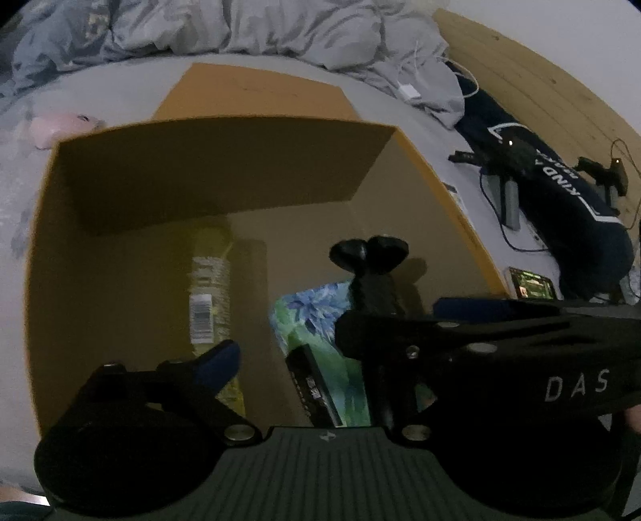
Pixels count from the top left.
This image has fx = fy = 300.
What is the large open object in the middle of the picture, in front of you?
a cardboard box

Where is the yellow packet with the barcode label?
inside the cardboard box

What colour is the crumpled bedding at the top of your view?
grey

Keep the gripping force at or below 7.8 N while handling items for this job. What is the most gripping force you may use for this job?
You may use at most 7.8 N of gripping force.

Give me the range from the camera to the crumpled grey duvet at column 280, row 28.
About 601 mm

